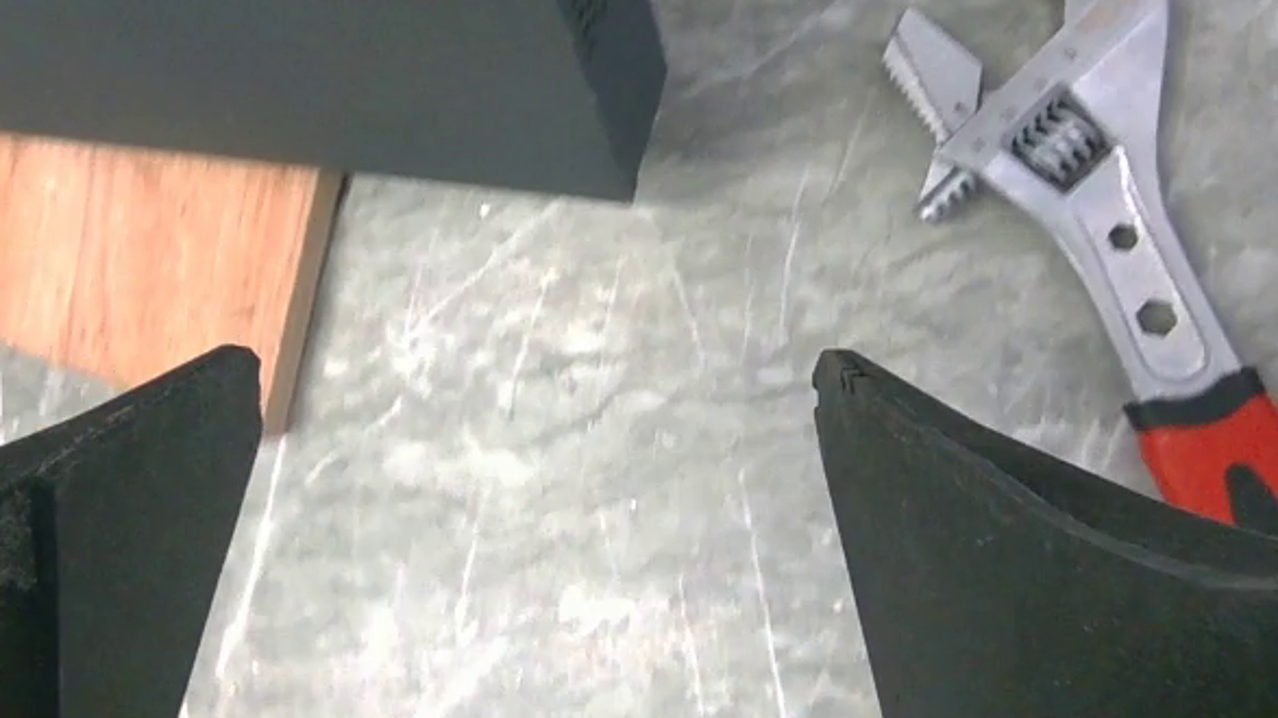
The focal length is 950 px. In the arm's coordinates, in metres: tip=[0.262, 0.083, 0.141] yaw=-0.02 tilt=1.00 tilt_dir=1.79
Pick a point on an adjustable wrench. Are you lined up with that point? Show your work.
Adjustable wrench: pixel (1061, 135)
Going straight down, the gripper lands at: (712, 346)
Error right in the image: about 0.091 m
Error up in the image: about 0.052 m
Image right, in the arm's axes = (cos(yaw), sin(yaw)) = (cos(-0.02), sin(-0.02)) = (1.000, -0.020)
Image up, in the arm's axes = (-sin(yaw), cos(yaw)) = (0.020, 1.000)
Move = error right * image right + error up * image up = 0.091 * (1.000, -0.020) + 0.052 * (0.020, 1.000) = (0.092, 0.050) m
Goal = tip + move = (0.262, 0.083) + (0.092, 0.050) = (0.354, 0.133) m
Distance to move = sqrt(0.092^2 + 0.050^2) = 0.105 m
Lined up (within 0.02 m)? 0.105 >= 0.02, so no
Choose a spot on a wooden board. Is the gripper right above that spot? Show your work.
Wooden board: pixel (125, 260)
Going straight down, the gripper lands at: (712, 346)
Error right in the image: about -0.202 m
Error up in the image: about 0.029 m
Image right, in the arm's axes = (cos(yaw), sin(yaw)) = (cos(-0.02), sin(-0.02)) = (1.000, -0.020)
Image up, in the arm's axes = (-sin(yaw), cos(yaw)) = (0.020, 1.000)
Move = error right * image right + error up * image up = -0.202 * (1.000, -0.020) + 0.029 * (0.020, 1.000) = (-0.201, 0.033) m
Goal = tip + move = (0.262, 0.083) + (-0.201, 0.033) = (0.061, 0.116) m
Distance to move = sqrt((-0.201)^2 + 0.033^2) = 0.204 m
Lined up (within 0.02 m)? 0.204 >= 0.02, so no
